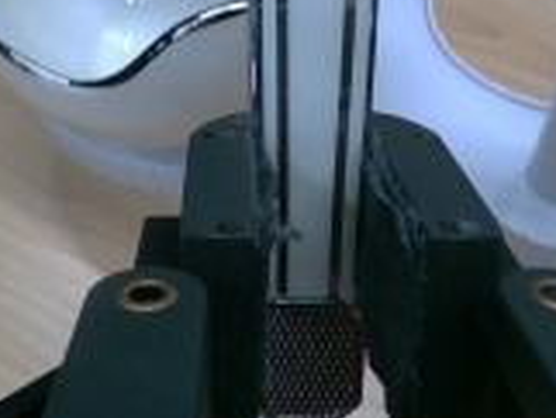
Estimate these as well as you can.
**ok so pixel column 81, row 215 and pixel column 77, row 112, which one is further away from the camera in this shot
Answer in a sentence.**
Checking pixel column 81, row 215 against pixel column 77, row 112, the farther from the camera turns out to be pixel column 81, row 215.

**What is the depth value of pixel column 233, row 309? Answer in a sentence.**
Pixel column 233, row 309 has a depth from the camera of 0.078 meters.

**Say the depth of pixel column 357, row 188. Answer in a sentence.**
The camera is separated from pixel column 357, row 188 by 0.095 meters.

**What's the camera depth reading for pixel column 25, row 209? Answer in a sentence.**
The camera is separated from pixel column 25, row 209 by 0.263 meters.

**Depth estimate for pixel column 350, row 153, please. Answer in a sentence.**
Seen from the camera, pixel column 350, row 153 lies at a depth of 0.093 meters.

**depth from camera for pixel column 429, row 416
Answer in a sentence.**
The estimated depth of pixel column 429, row 416 from the camera is 0.084 meters.

